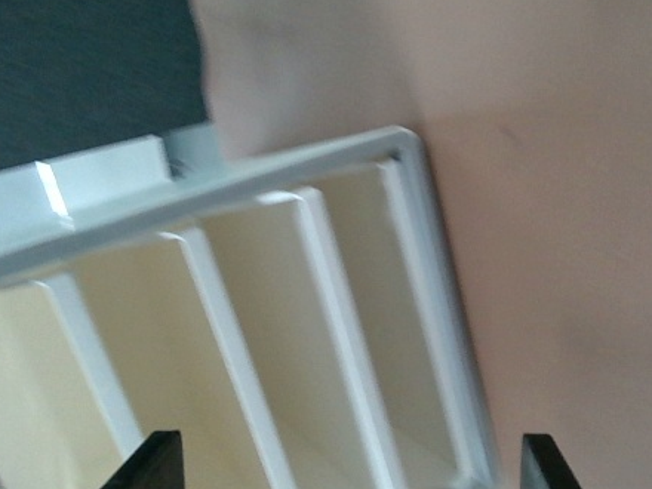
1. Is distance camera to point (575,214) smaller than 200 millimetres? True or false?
false
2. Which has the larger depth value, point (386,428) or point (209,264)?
point (386,428)
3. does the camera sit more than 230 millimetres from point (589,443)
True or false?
true
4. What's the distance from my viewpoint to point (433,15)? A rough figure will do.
322 millimetres
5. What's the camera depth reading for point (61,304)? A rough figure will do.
291 millimetres
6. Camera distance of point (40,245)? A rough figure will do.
280 millimetres
